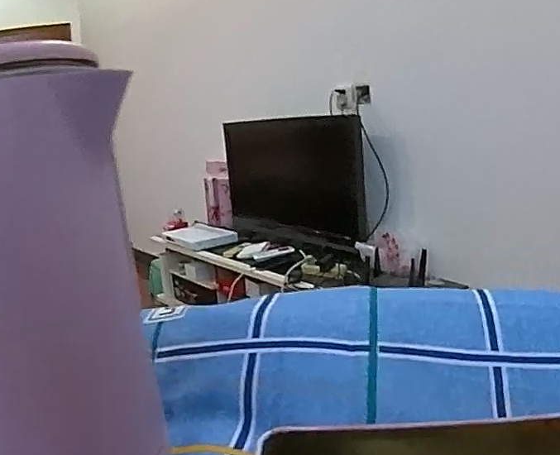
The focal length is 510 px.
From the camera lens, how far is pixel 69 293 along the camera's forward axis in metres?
0.200

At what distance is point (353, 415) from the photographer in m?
0.269

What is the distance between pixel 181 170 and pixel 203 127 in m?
0.361

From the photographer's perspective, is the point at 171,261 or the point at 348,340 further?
the point at 171,261

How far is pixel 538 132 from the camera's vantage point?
1.288m

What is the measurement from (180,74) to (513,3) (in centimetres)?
192.3

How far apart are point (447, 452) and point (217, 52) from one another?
2.468 metres

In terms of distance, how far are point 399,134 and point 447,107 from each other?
212 millimetres

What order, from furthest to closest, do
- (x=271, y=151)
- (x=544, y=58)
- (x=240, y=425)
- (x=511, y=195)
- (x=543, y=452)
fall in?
(x=271, y=151) → (x=511, y=195) → (x=544, y=58) → (x=240, y=425) → (x=543, y=452)

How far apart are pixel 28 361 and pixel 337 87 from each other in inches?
70.75

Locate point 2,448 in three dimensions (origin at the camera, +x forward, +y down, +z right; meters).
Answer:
(0.186, 0.095, -0.125)

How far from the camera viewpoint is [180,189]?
2940 mm

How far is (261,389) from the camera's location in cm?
29.5

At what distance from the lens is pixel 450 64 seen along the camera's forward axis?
147.7 centimetres

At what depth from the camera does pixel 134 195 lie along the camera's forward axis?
3.521 meters

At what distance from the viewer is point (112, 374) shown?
0.718 feet

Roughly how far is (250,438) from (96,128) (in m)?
0.191

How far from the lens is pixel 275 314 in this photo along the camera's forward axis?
0.334 m

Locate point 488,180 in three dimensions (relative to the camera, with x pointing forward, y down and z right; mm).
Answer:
(1444, -161, 628)

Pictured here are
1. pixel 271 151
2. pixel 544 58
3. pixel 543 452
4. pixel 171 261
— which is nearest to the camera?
pixel 543 452

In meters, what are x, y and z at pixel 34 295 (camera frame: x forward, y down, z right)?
(0.188, 0.025, -0.100)

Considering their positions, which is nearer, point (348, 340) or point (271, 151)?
point (348, 340)
